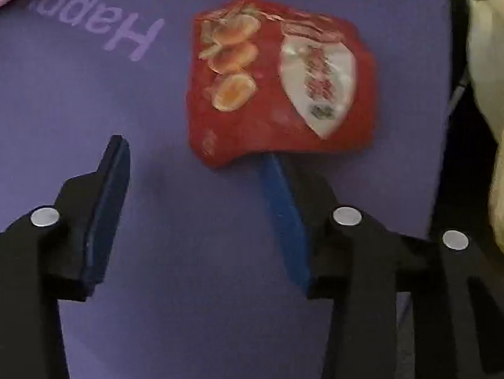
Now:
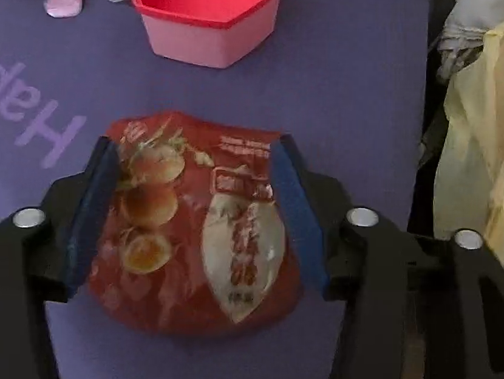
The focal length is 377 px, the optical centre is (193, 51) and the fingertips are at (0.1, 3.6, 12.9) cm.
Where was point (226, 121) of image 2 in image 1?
[288, 3]
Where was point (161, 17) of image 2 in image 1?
out of view
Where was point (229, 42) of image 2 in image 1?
out of view
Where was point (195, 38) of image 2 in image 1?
out of view
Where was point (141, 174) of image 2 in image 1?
[224, 39]
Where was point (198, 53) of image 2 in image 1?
out of view
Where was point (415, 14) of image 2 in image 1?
out of view
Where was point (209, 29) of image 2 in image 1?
out of view
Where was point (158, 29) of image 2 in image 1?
out of view
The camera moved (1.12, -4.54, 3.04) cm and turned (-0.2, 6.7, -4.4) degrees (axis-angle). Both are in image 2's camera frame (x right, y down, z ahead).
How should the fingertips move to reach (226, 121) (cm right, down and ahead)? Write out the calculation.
Match in image 1: (288, 3)
Lens distortion: small
Without the rotation = (288, 3) rotated by (0.2, -6.7, 4.4) degrees = (246, 8)
Parallax in y = 8 − 121 = -113 px
Pixels from centre = 8 − 51 = -43 px
Depth = (focal length × move down − pixels from centre × move ahead) / parallax = (377 × (-4.54) − (-43) × 3.04) / (-113) = (-1711.58 − (-130.72)) / (-113) = -1580.86 / (-113) = 14.0 cm
Right of the camera = (x − centre x) × depth / focal length = (226 − 193) × 14.0 / 377 = 1.2 cm
Down from the camera = (y − centre y) × depth / focal length = (121 − 51) × 14.0 / 377 = 2.6 cm
From the fingertips = (right, down, depth) − fingertips = (1.2, 2.6, 14.0) − (0.1, 3.6, 12.9) = (1.1, -1.0, 1.1) cm
Between the fingers? maybe
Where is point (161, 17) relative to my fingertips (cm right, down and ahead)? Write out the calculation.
Match in image 1: out of view, so can't triangulate
Depth ≈ 14.3 cm
Right of the camera = (x − centre x) × depth / focal length = (161 − 193) × 14.3 / 377 = -1.2 cm
Down from the camera = (y − centre y) × depth / focal length = (17 − 51) × 14.3 / 377 = -1.3 cm
From the fingertips = (right, down, depth) − fingertips = (-1.2, -1.3, 14.3) − (0.1, 3.6, 12.9) = (-1.3, -4.9, 1.4) cm
Between the fingers? no
